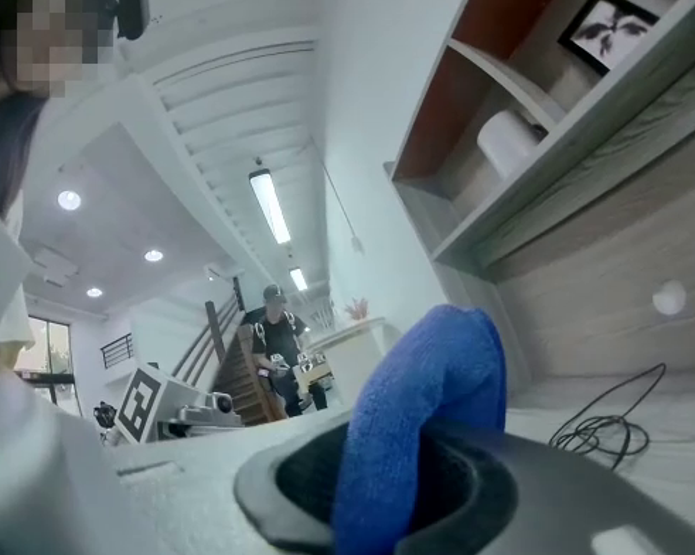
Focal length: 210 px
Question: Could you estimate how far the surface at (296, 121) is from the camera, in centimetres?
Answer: 178.2cm

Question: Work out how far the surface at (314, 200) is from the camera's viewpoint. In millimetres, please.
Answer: 2787mm

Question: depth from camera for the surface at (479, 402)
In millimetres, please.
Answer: 80mm

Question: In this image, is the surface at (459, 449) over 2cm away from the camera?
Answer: yes

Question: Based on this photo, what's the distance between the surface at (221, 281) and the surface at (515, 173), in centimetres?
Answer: 576.1cm

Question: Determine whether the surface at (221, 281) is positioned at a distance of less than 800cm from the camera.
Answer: yes

